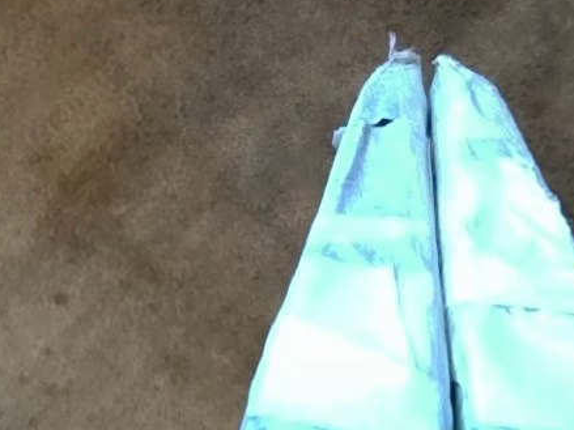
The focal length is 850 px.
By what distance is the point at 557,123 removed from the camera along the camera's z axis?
0.504 m

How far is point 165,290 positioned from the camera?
55.5 centimetres

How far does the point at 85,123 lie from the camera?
530 mm

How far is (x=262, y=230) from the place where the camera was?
0.539m

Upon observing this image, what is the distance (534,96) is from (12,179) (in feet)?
1.078

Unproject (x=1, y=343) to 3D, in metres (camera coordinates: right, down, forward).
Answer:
(-0.185, 0.082, 0.575)

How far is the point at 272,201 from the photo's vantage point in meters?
0.533

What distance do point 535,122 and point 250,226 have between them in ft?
0.618

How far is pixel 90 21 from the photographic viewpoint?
1.683 ft

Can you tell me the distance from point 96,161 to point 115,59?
0.215 ft

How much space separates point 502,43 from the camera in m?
0.494

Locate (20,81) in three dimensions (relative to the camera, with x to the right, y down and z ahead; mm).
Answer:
(-164, -83, 527)

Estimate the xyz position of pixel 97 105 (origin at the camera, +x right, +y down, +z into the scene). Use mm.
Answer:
(-116, -68, 526)

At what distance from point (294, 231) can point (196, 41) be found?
0.438 ft

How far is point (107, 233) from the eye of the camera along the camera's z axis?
1.798 feet

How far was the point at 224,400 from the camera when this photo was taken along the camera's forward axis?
22.52 inches
